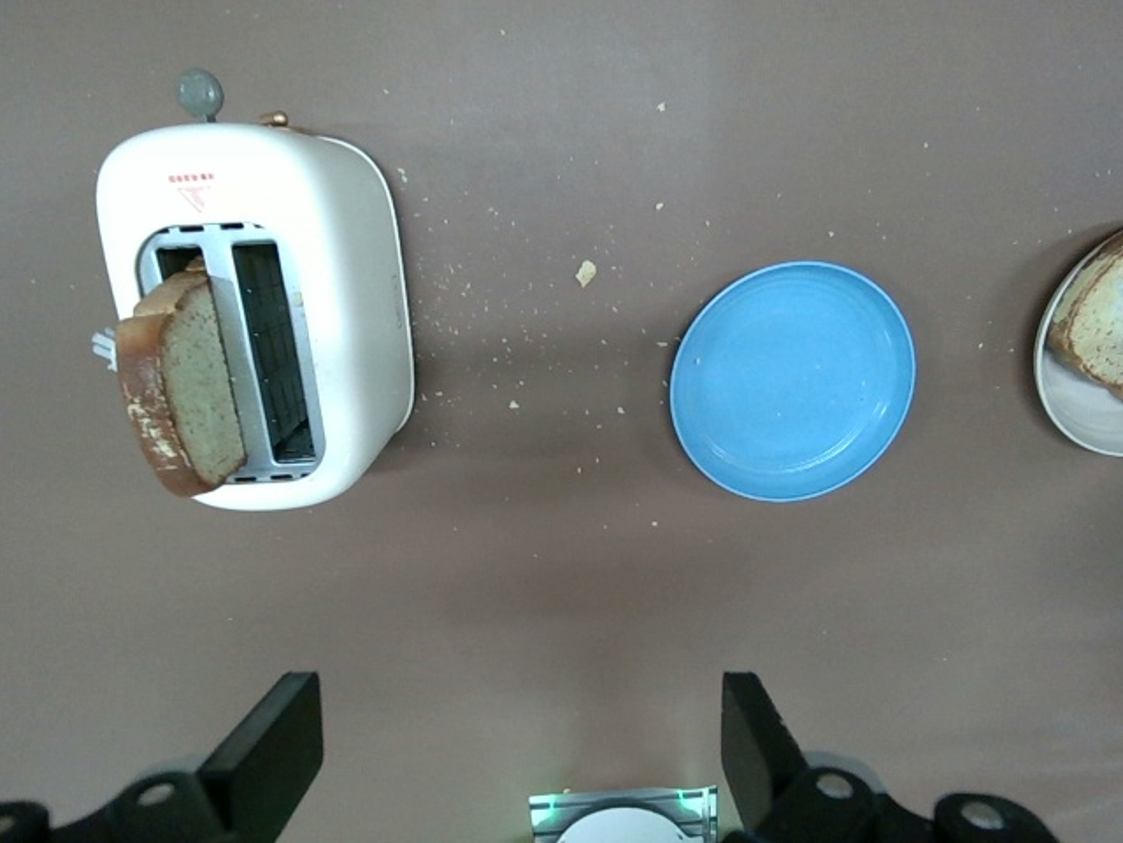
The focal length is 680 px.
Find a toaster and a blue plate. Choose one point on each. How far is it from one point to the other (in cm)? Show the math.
Toaster: at (283, 209), depth ≈ 36.4 cm
Blue plate: at (793, 376), depth ≈ 56.1 cm
Gap across the image ≈ 34.8 cm
Depth gap = 56.1 − 36.4 = 19.7 cm
Straight-line distance = √(gap across the image² + depth gap²) = √(34.8² + 19.7²) = 40.0 cm
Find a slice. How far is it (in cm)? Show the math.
Position in the image: (172, 373)
Edges: (155, 289), (198, 493)
Apparent span = √((198 − 155)² + (493 − 289)²) = 208 px
Real span ≈ 10.7 cm
Distance from the camera = focal length × real span / apparent span = 680 × 10.7 / 208 = 35.0 cm
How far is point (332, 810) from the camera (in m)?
0.704
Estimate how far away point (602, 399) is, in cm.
56.8
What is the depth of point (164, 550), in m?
0.602
